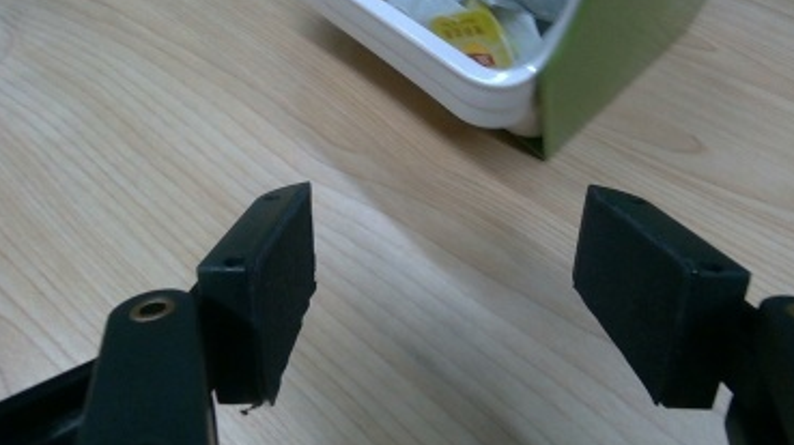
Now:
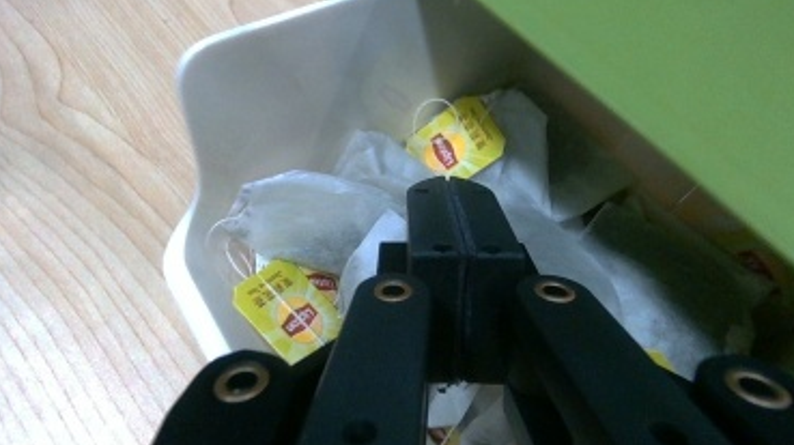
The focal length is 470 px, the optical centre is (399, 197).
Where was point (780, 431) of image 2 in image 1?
on the gripper
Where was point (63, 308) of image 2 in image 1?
[83, 98]
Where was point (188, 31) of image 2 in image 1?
out of view
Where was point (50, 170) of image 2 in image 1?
[56, 15]
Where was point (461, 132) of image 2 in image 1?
out of view
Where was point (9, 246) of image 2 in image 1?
[32, 65]
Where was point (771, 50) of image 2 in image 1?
out of view
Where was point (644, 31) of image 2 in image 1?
out of view
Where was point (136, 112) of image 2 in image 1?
out of view
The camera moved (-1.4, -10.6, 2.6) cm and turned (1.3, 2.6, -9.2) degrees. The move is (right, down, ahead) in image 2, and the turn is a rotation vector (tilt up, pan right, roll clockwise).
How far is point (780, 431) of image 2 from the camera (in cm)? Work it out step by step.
Same point in image 1: it moves with the camera, so can't triangulate
Depth by eye ≈ 4.9 cm
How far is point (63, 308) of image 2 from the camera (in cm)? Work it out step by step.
Same point in image 1: (83, 98)
Lens distortion: small
With the camera's turn undone = (83, 98) rotated by (-1.3, -2.6, 9.2) degrees = (73, 54)
Disparity in y = 54 - 308 = -254 px
Pixels from centre = 54 - 197 = -143 px
Depth = (focal length * move down - pixels from centre * move ahead) / disparity = (470 * (-10.6) - (-143) * 2.6) / (-254) = (-4982 - (-371.8)) / (-254) = -4610.2 / (-254) = 18.2 cm
